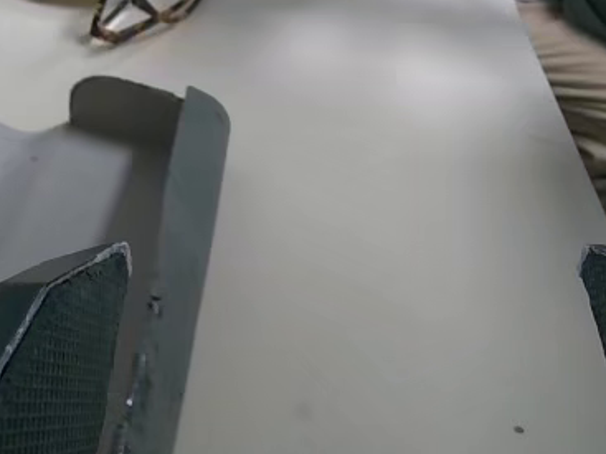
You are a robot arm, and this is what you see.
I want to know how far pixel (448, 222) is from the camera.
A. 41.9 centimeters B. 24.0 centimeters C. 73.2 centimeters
B.
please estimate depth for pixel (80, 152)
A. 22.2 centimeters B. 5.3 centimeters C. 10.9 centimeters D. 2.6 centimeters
A.
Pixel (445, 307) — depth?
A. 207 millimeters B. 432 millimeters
A.
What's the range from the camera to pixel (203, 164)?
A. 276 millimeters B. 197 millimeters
B.
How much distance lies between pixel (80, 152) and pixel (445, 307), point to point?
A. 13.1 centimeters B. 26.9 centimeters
A.
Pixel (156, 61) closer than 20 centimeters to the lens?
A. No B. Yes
A.
